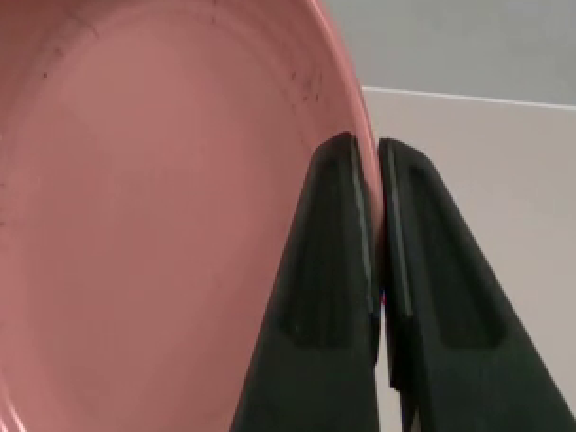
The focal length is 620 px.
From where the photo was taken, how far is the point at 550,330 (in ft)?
1.812

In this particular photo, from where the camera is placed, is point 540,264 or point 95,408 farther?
point 540,264

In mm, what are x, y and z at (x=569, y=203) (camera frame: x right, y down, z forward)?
(322, -14, 693)

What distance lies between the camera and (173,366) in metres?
0.166

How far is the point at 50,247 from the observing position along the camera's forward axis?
0.195 m

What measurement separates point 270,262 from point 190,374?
3.9 centimetres

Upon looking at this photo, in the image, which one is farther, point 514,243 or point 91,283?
point 514,243

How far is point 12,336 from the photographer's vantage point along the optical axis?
20.0 centimetres

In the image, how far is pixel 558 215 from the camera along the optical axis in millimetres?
676

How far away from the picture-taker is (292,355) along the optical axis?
0.081 meters

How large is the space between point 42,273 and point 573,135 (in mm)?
762

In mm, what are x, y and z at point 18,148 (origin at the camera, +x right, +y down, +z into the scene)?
(-85, -22, 199)

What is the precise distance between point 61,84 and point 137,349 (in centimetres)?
8.3

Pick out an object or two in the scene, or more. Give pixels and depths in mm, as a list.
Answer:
- plate (116, 196): 179 mm

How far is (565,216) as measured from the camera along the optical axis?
26.47 inches

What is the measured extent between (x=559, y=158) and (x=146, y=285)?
27.84 inches

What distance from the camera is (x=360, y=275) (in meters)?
0.093

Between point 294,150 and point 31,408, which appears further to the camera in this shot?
point 31,408
